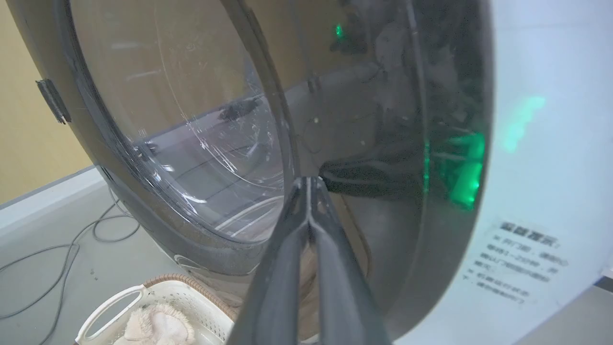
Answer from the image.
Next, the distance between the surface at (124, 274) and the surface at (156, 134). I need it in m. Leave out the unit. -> 0.516
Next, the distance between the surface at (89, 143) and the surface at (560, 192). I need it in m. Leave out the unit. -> 0.471
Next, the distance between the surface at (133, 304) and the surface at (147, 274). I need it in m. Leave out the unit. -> 0.228
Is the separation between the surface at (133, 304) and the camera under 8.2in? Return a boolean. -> False
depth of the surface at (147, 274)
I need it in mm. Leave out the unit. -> 612
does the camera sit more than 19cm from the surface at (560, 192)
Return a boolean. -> False
